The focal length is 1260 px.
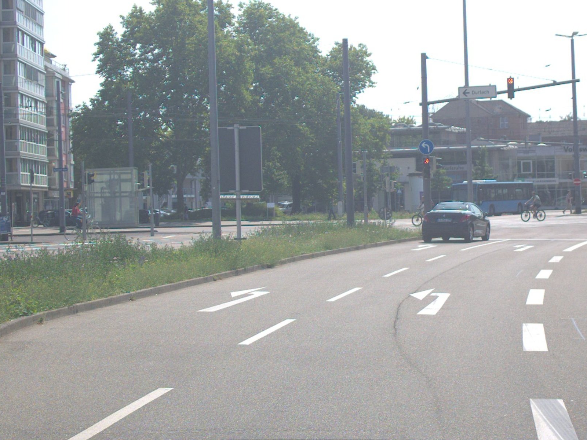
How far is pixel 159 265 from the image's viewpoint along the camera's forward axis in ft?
73.8

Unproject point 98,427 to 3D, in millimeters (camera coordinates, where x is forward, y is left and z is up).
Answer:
(8450, 1311, -1386)

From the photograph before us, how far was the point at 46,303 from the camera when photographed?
15.8 m

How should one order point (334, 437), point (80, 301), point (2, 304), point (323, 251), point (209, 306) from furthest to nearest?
1. point (323, 251)
2. point (209, 306)
3. point (80, 301)
4. point (2, 304)
5. point (334, 437)

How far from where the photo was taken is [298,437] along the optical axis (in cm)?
818

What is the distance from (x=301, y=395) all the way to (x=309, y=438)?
174 centimetres

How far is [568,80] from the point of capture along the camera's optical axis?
4907cm

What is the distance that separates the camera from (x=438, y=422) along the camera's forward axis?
346 inches

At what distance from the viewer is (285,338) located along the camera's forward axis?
45.7 feet

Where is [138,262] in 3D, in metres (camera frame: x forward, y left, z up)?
(23.09, 2.84, -0.77)

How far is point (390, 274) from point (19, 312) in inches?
463

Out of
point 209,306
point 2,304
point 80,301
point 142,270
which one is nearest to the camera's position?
point 2,304

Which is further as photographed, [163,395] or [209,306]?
[209,306]

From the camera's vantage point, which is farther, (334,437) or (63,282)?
(63,282)

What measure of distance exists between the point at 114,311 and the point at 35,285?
146 cm

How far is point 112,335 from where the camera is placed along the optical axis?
14.2 metres

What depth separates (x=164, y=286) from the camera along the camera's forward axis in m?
20.7

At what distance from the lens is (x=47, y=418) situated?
29.1 feet

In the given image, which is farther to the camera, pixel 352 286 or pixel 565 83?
pixel 565 83

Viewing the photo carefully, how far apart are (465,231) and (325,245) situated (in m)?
9.53

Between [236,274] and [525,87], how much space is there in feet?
89.3

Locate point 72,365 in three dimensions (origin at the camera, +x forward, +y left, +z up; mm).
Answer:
(11737, 2059, -1342)

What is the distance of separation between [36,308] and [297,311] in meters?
3.77
